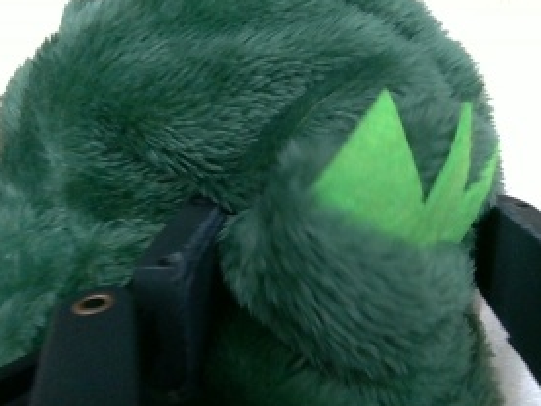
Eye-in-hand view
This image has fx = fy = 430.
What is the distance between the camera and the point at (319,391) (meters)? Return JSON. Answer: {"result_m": 0.072}
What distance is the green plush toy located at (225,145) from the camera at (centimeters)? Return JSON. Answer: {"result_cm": 8.8}
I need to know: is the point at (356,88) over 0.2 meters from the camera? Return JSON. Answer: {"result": false}
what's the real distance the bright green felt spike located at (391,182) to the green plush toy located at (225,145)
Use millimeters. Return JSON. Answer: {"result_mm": 35}
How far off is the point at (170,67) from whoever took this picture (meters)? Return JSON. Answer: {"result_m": 0.092}
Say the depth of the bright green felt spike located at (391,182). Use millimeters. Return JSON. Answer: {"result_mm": 73}
